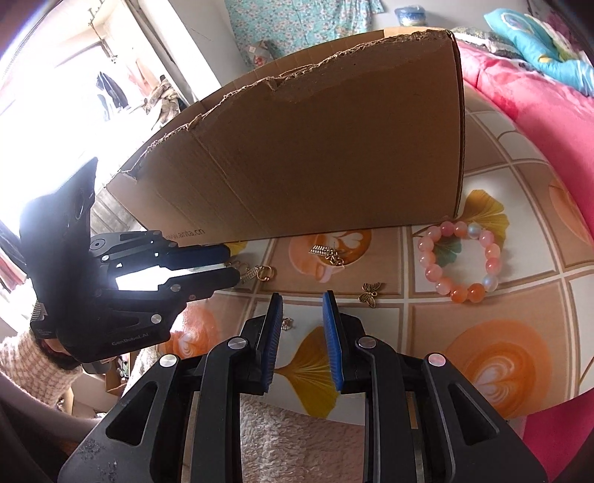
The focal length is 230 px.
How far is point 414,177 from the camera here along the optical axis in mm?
124

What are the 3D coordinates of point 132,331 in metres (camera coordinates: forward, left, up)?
(0.092, 0.093, -0.048)

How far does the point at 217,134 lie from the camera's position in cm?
12.1

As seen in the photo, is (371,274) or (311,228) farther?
(311,228)

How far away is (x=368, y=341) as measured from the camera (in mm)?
79

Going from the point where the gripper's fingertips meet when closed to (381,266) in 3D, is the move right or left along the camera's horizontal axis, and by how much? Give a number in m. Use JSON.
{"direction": "right", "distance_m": 0.048}

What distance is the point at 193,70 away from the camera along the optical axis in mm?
1287

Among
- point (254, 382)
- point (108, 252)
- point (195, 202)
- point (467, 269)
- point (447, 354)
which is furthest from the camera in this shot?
point (195, 202)

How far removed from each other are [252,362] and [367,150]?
0.387 feet

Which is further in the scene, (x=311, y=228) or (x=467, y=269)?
(x=311, y=228)

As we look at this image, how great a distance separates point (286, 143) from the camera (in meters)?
0.122

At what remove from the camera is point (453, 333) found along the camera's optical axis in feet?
0.310

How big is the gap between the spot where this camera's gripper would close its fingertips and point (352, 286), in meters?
0.033

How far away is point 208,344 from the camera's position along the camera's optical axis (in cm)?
14.8

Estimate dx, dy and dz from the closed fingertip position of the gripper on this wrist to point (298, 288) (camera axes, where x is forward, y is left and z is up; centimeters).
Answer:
(2.5, 0.4, 0.6)

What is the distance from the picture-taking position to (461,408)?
45mm

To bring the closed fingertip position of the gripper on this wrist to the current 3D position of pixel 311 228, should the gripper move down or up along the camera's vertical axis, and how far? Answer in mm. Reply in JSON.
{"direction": "up", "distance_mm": 49}

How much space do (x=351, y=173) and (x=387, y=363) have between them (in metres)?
0.108

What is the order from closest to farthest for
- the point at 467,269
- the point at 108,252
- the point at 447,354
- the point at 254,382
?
the point at 254,382
the point at 447,354
the point at 467,269
the point at 108,252

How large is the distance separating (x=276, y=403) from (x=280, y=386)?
0.012 m

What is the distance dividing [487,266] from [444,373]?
0.083 m

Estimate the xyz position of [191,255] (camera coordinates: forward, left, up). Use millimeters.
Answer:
(171, 92, -9)

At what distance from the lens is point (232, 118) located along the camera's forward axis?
0.111m

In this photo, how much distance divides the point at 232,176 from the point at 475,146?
214mm

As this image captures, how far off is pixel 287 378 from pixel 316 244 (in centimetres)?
9.8

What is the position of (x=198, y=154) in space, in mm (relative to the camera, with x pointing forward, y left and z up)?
(135, 71, 62)

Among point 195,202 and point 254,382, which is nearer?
point 254,382
